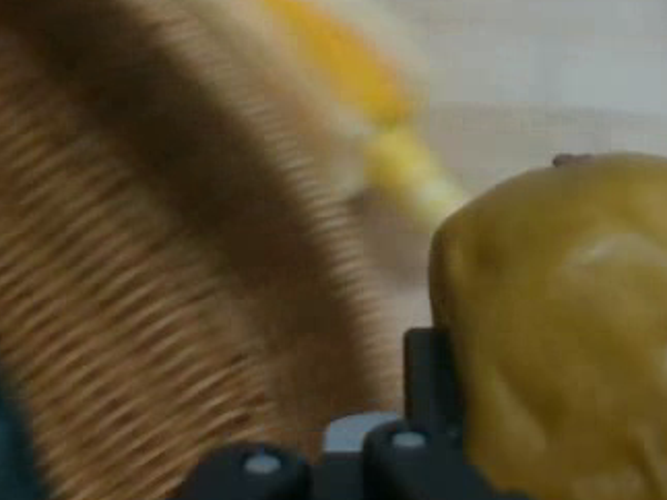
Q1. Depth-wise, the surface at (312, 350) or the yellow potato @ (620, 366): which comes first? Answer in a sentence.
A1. In this photo, of the surface at (312, 350) and the yellow potato @ (620, 366), the one closer to the camera is the yellow potato @ (620, 366).

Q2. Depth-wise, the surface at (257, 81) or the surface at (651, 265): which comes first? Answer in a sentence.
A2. In this photo, of the surface at (257, 81) and the surface at (651, 265), the one closer to the camera is the surface at (651, 265).

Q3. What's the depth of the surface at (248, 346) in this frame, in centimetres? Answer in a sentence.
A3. Relative to the camera, the surface at (248, 346) sits at a depth of 35.4cm.

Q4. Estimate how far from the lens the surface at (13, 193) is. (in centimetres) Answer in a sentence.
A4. The z-distance from the camera to the surface at (13, 193) is 36.8cm.

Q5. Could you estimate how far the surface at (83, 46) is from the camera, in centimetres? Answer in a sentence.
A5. Along the camera's viewing axis, the surface at (83, 46) is 34.8cm out.

